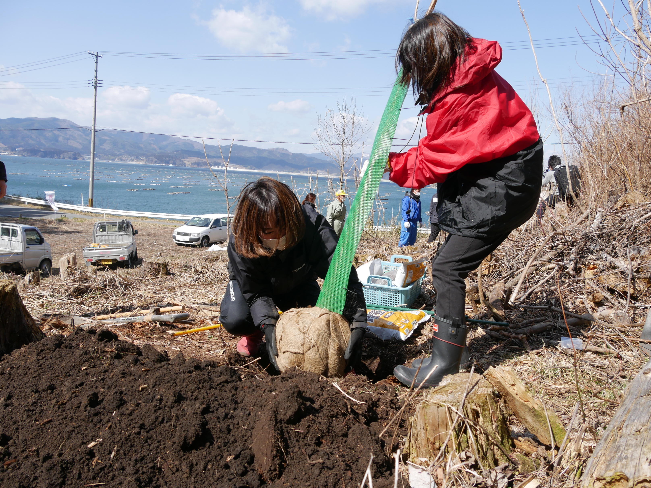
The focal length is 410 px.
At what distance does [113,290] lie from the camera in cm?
526

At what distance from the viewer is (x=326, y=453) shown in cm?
185

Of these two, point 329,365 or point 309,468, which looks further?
point 329,365

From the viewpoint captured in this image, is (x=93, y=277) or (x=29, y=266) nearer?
(x=93, y=277)

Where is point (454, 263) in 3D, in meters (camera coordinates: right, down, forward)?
(0.79, 0.12, 2.50)

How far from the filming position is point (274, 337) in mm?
2717

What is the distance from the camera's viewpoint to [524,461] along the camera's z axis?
1.76 m

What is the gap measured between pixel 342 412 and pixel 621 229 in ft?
13.5

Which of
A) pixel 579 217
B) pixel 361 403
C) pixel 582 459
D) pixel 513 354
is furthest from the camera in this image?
pixel 579 217

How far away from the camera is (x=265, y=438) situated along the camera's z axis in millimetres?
1846

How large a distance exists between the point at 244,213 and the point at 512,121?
1662 millimetres

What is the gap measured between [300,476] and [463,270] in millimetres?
1477

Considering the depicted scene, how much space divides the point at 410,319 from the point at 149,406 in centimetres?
236

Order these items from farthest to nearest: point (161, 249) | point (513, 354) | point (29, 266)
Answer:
point (161, 249)
point (29, 266)
point (513, 354)

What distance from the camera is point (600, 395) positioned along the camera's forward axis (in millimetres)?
2422

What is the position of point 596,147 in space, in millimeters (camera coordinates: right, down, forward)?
(3976, -1416, 6000)

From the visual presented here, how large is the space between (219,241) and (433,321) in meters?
18.7

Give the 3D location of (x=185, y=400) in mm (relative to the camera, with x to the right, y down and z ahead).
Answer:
(-728, 813, 2117)

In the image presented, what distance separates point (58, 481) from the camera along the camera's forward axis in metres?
1.64

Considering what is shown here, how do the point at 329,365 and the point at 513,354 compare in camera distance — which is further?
the point at 513,354

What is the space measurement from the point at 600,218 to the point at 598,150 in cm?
186

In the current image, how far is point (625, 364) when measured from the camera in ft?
9.29

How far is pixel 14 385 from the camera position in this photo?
2.25 meters
